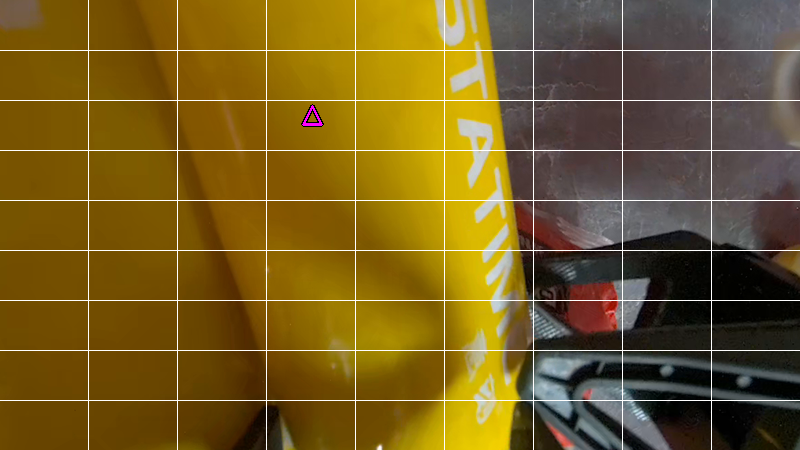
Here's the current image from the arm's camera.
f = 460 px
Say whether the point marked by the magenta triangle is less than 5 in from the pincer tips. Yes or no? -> yes
